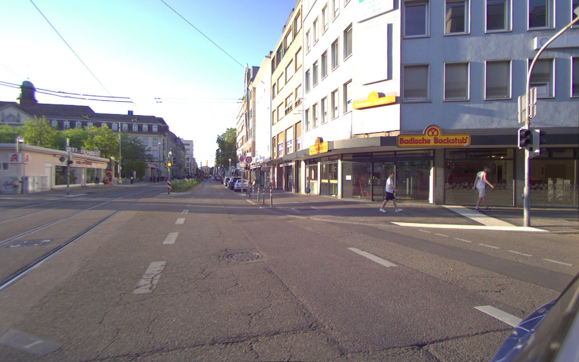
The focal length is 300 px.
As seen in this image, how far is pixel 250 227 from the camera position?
29.1 feet

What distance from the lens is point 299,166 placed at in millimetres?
27688

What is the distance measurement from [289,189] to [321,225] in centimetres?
2134

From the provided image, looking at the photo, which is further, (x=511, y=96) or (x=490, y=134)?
(x=511, y=96)

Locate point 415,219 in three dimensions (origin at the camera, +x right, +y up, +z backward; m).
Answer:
(4.67, -1.44, -10.76)

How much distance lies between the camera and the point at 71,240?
7155 mm

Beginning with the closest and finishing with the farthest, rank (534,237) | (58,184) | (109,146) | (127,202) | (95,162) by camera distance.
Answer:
1. (534,237)
2. (127,202)
3. (58,184)
4. (95,162)
5. (109,146)

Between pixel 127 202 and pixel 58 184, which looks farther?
pixel 58 184

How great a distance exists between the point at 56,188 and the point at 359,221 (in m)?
33.5

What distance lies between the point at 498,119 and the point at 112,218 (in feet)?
55.6

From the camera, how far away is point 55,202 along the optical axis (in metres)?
16.7

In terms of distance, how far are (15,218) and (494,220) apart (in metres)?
17.0

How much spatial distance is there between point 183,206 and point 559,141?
16629mm

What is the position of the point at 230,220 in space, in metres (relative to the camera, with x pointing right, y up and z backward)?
(-1.94, -1.44, -10.52)

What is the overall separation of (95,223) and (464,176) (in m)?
19.8

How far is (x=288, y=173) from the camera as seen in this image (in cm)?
3158

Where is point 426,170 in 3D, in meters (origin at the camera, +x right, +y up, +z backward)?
(9.40, 0.47, -19.95)

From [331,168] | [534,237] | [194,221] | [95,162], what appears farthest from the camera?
[95,162]

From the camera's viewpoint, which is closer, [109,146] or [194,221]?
[194,221]

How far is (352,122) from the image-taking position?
16.6m

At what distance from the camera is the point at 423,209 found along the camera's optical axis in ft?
42.2

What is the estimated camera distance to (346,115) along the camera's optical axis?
17353mm

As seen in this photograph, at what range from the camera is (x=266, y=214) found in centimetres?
1222
